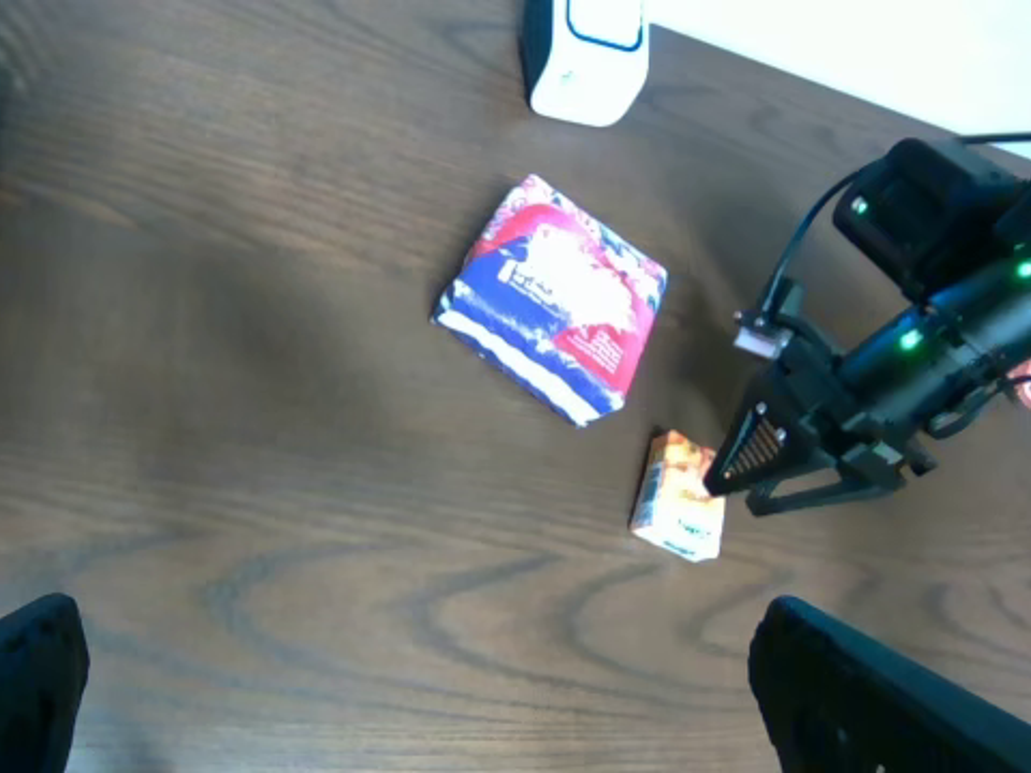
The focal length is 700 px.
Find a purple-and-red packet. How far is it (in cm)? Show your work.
Location: (553, 293)
Edge pixels: (478, 243), (638, 359)
Apparent size = √((638 − 478)² + (359 − 243)²) = 198 px
Actual size ≈ 13.5 cm
Depth = focal length × actual size ÷ apparent size = 700 × 13.5 ÷ 198 = 47.7 cm
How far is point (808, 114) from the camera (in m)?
0.729
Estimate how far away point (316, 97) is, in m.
0.504
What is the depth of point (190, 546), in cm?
37.4
